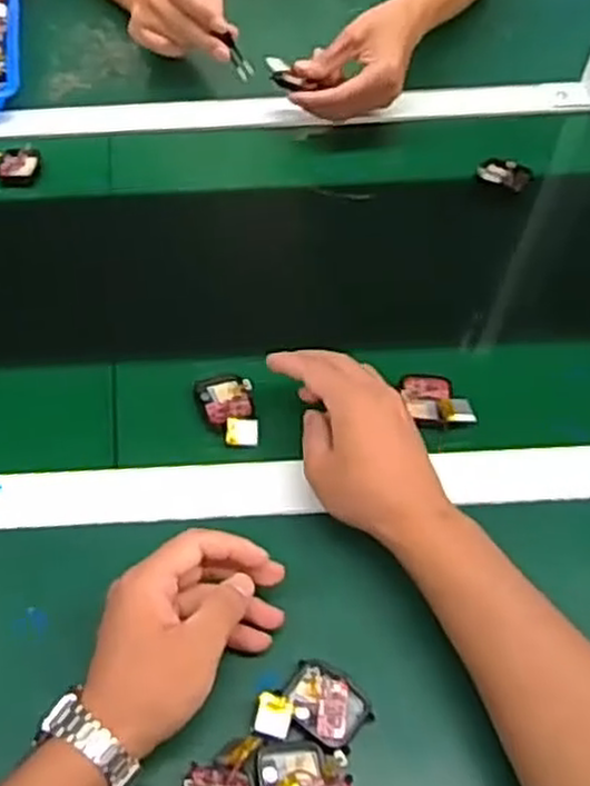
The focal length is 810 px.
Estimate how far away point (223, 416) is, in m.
0.575
